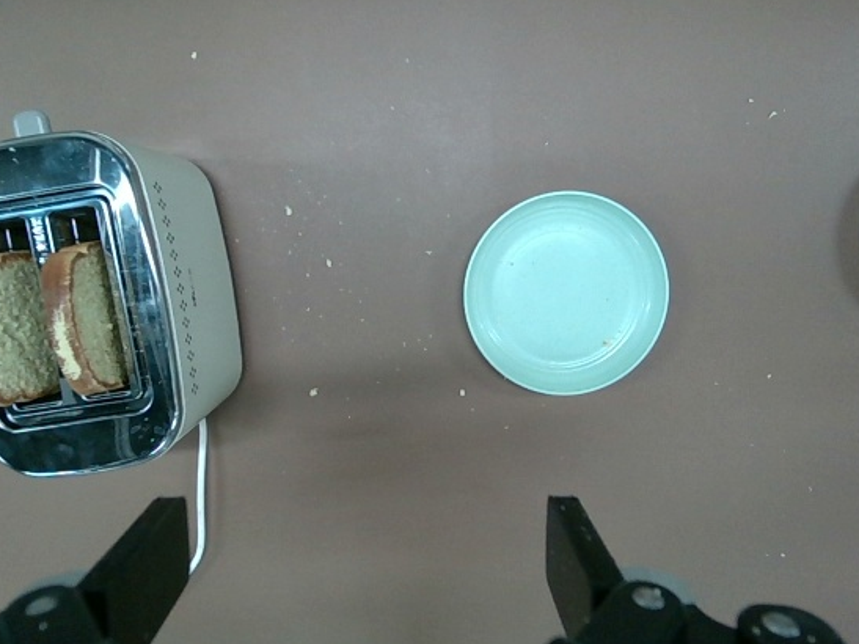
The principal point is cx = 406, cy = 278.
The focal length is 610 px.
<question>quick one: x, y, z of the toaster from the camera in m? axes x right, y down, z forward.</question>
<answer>(-0.255, -0.060, 0.422)</answer>
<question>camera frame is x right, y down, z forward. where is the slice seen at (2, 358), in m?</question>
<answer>(-0.274, 0.054, 0.409)</answer>
